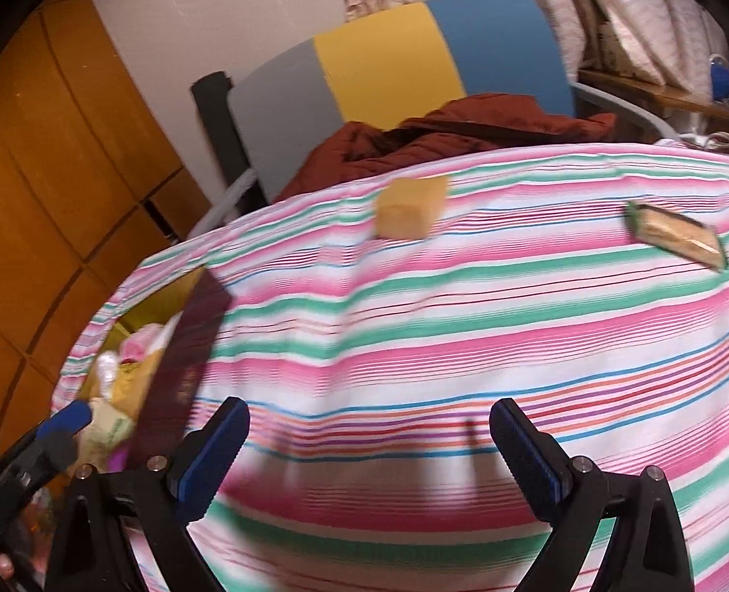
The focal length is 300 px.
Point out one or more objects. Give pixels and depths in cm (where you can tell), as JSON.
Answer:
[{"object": "small tan cardboard carton", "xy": [410, 211], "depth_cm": 24.5}, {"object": "flat green-edged wrapped snack bar", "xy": [677, 235]}]

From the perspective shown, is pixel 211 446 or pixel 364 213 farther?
pixel 364 213

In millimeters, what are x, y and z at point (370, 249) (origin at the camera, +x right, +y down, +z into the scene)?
(6, -44, 279)

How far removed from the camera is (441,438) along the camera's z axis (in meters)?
0.14

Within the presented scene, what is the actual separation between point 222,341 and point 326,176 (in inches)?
15.28

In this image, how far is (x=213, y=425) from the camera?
0.273 feet

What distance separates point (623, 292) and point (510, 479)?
145 mm

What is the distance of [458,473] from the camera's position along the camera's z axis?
119 mm

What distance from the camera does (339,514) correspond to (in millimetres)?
123

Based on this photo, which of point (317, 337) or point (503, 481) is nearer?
point (503, 481)

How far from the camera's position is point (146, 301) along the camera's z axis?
1.132 feet

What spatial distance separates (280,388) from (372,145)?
20.35 inches

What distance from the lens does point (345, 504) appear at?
0.13 meters

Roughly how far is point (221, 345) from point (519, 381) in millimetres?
255

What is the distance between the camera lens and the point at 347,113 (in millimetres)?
807

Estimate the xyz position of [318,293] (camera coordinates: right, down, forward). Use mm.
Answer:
(-40, -2, 260)

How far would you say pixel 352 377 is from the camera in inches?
7.31

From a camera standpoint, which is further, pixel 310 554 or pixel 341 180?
pixel 341 180
